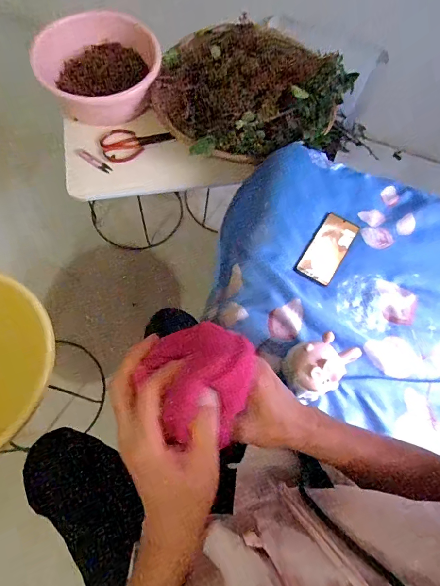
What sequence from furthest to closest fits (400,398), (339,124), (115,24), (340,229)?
1. (339,124)
2. (115,24)
3. (340,229)
4. (400,398)

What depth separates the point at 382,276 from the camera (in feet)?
2.416

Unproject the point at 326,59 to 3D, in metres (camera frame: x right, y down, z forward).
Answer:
(0.274, -0.602, 0.937)

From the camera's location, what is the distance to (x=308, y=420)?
35.7 cm

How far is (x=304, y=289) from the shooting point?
0.709m

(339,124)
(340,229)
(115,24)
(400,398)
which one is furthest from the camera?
(339,124)

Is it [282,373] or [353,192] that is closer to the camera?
[282,373]

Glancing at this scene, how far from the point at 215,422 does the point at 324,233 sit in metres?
0.572

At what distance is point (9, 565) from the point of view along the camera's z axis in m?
1.047

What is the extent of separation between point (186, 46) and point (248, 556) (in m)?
1.073

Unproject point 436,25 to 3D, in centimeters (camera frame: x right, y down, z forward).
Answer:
(73.5, -91.0, 123.5)

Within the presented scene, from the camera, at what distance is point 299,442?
0.354m

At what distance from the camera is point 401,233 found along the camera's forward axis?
30.04 inches

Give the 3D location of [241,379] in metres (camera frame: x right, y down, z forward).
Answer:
(0.018, 0.070, 0.294)

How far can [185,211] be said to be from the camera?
4.511 feet

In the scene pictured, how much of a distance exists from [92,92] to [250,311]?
807 millimetres

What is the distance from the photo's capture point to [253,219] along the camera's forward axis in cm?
80.2

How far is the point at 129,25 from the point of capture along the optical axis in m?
0.951

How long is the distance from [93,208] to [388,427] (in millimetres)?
1162

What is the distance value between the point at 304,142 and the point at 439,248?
38.7 centimetres

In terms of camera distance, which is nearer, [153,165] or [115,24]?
[115,24]

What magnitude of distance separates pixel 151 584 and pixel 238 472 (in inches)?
7.32

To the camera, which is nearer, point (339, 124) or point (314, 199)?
point (314, 199)
